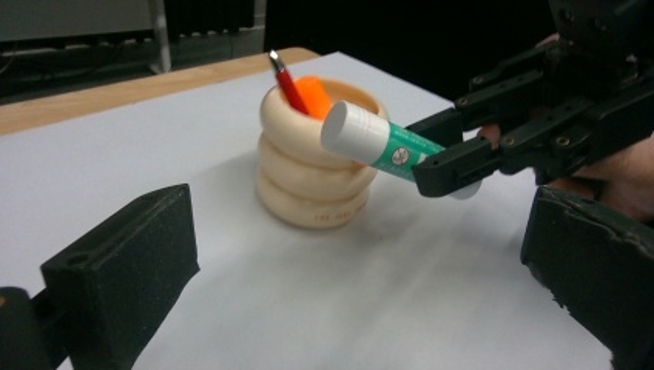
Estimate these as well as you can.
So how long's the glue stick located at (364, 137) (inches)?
about 2.1 inches

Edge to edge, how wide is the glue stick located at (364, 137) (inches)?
about 0.9 inches

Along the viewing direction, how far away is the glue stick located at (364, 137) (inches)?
about 6.2 inches

